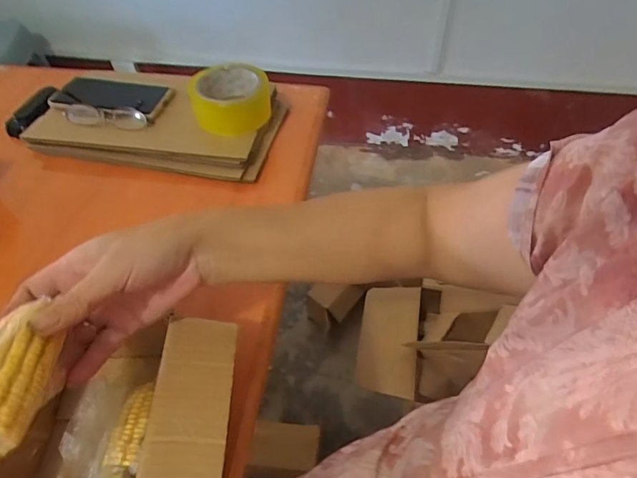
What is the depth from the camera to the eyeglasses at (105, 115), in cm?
62.8
